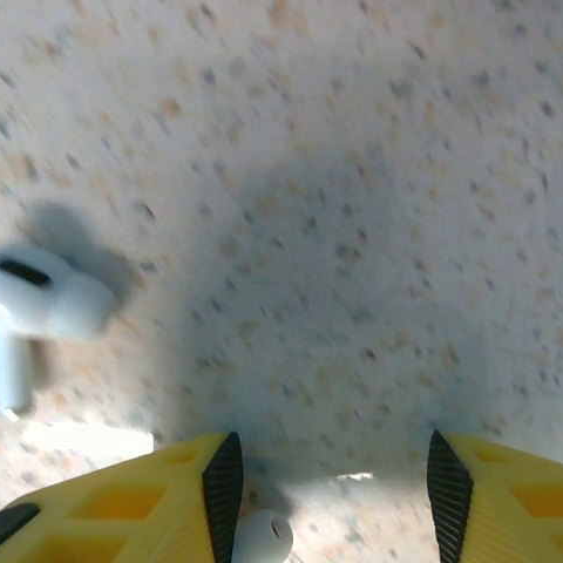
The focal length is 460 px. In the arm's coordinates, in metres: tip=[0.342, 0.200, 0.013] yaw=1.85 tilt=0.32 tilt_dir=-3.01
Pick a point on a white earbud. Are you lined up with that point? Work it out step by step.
White earbud: at (33, 305)
Spot straight below the gripper: (333, 448)
Offset right in the image ≈ -0.051 m
Offset up in the image ≈ 0.034 m
Image right, in the arm's axes = (cos(yaw), sin(yaw)) = (cos(1.85), sin(1.85)) = (-0.276, 0.961)
Image up, in the arm's axes = (-sin(yaw), cos(yaw)) = (-0.961, -0.276)
Move = offset right · image right + offset up · image up = -0.051 · (-0.276, 0.961) + 0.034 · (-0.961, -0.276) = (-0.019, -0.058) m
New position = tip + move = (0.342, 0.200) + (-0.019, -0.058) = (0.323, 0.142) m
Distance to move = √((-0.019)² + (-0.058)²) = 0.061 m
Lined up (within 0.02 m)? 0.061 ≥ 0.02, so no
